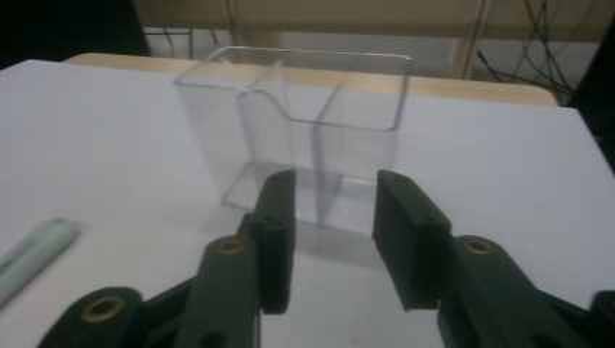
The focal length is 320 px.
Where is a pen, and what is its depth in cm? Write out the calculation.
Location: (26, 258)
Edge pixels: (19, 242), (42, 267)
Apparent span = √((42 − 19)² + (267 − 242)²) = 34 px
Real span ≈ 2.3 cm
Depth = focal length × real span / apparent span = 320 × 2.3 / 34 = 21.6 cm
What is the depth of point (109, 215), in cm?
24.7
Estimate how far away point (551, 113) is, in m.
0.307
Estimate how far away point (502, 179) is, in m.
0.247
